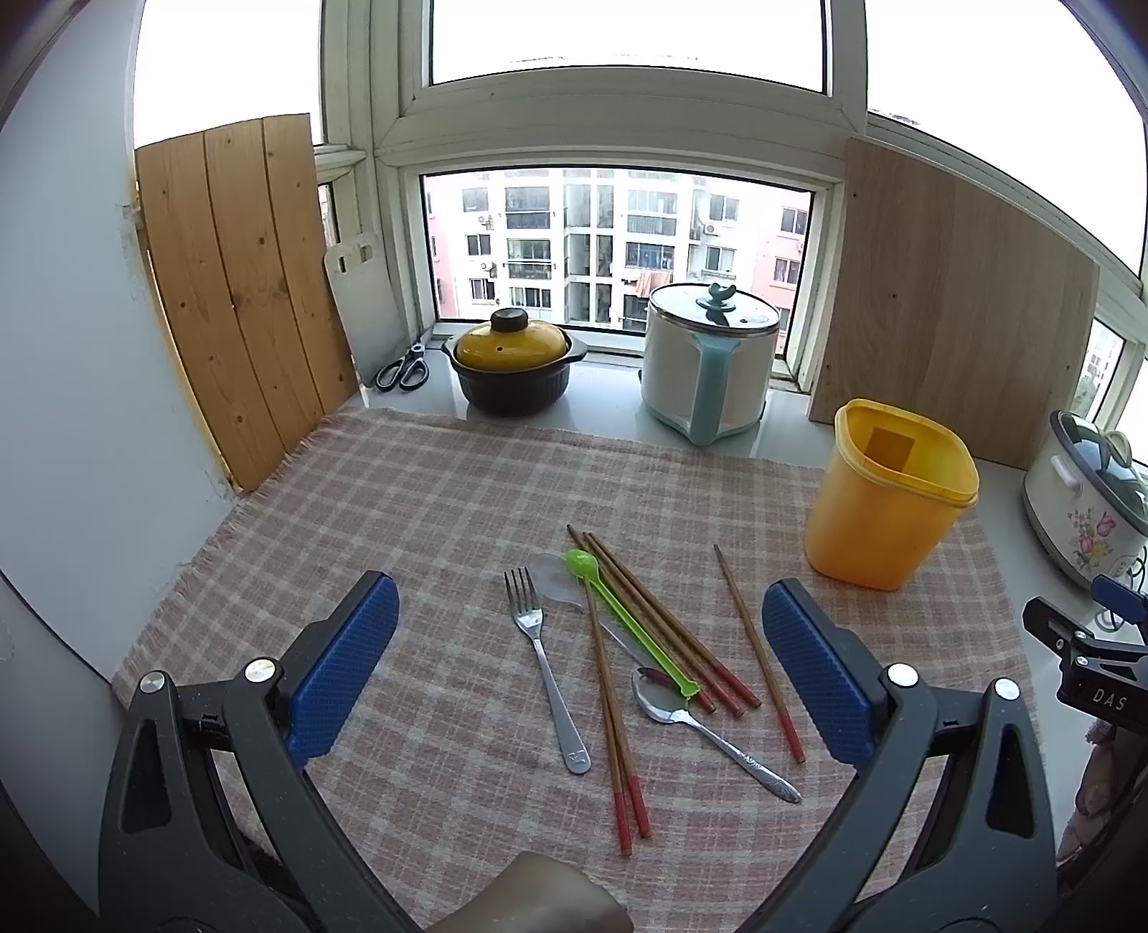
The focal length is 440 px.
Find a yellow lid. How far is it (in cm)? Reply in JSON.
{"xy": [508, 344], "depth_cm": 53.5}
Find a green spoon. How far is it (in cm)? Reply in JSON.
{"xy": [580, 562], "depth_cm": 38.3}
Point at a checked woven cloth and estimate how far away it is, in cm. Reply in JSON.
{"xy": [444, 776], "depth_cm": 23.7}
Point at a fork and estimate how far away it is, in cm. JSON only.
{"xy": [520, 588], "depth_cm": 36.9}
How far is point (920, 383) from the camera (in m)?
0.495
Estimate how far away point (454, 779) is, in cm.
23.6
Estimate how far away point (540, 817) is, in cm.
21.8
